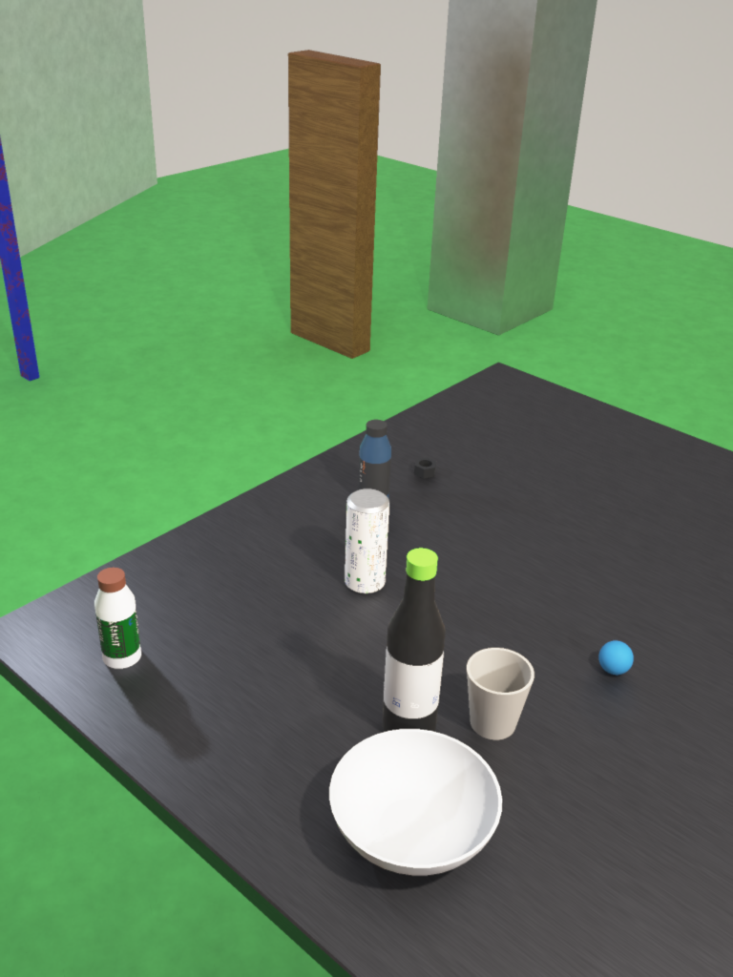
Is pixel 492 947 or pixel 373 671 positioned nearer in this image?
pixel 492 947

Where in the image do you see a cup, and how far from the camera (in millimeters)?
[500,676], 1093 millimeters

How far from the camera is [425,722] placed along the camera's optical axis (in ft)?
3.44

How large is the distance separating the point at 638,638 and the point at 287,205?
4.93 m

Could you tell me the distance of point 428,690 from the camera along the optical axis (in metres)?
1.02

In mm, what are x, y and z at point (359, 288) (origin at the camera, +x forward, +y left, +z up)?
(3848, 28, 786)

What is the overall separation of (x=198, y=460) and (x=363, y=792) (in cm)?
240.0

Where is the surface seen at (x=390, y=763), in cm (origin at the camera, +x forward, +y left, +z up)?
(101.0, -2.5, -28.4)

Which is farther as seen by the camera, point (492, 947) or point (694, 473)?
point (694, 473)

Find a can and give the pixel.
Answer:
[366,540]

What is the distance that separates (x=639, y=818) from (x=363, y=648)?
0.37 metres

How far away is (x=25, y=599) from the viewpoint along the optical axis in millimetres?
2649

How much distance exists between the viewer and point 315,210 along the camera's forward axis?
12.475 feet

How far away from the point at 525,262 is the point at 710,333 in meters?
0.91

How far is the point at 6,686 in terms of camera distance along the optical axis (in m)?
2.37

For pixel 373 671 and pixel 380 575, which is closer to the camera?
pixel 373 671

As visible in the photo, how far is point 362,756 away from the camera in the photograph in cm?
99.5

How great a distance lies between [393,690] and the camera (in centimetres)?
103.0

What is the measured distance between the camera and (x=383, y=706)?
107.1 cm
